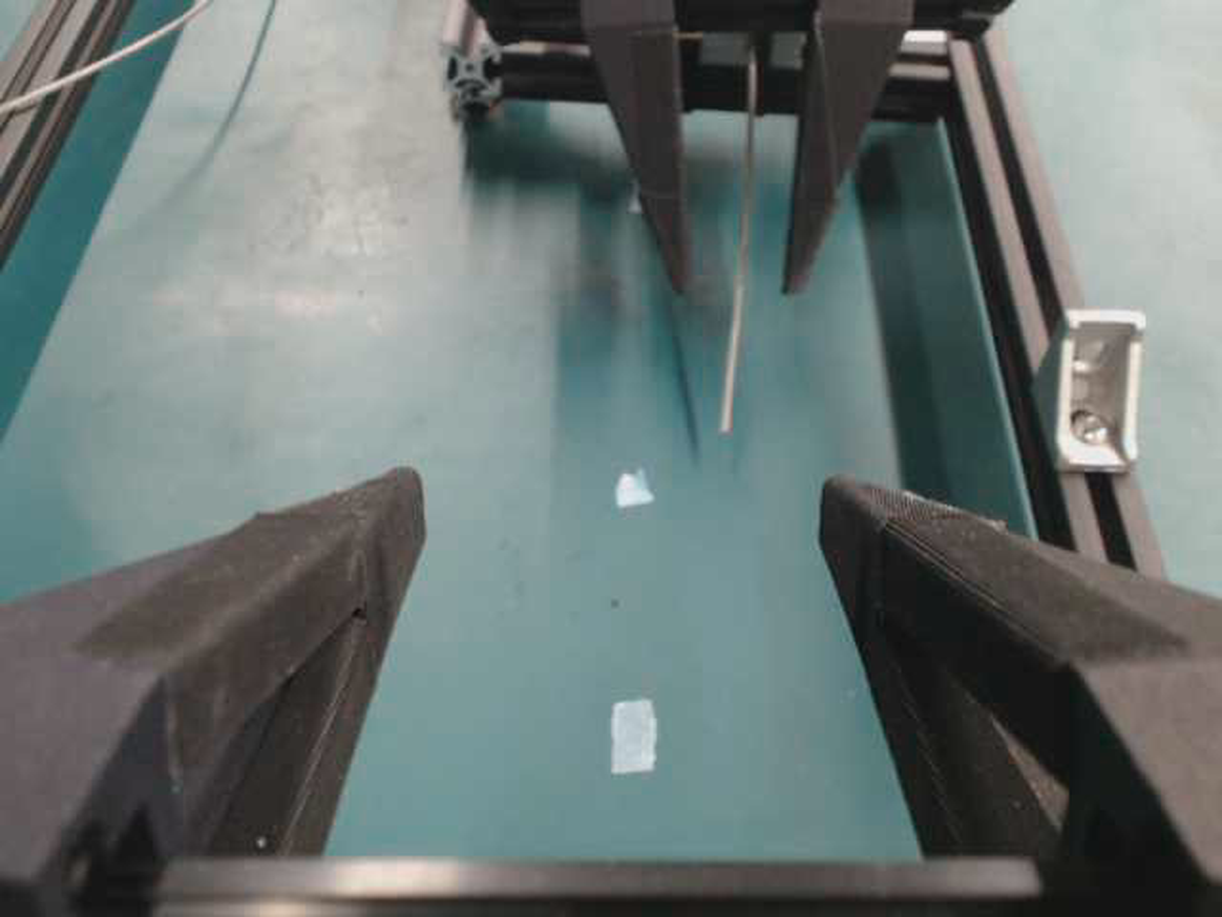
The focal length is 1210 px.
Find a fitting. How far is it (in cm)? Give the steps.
Location: (1093, 388)
Opposite edges: (1082, 472), (1092, 308)
Size in pixels = √((1092 − 1082)² + (472 − 308)²) = 164 px
True size ≈ 3.9 cm
Depth = focal length × true size ÷ size in pixels = 1210 × 3.9 ÷ 164 = 28.8 cm
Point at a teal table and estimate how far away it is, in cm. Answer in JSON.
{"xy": [346, 287], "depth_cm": 37.7}
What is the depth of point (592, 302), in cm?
37.6
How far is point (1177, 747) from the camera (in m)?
0.087
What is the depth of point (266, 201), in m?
0.402
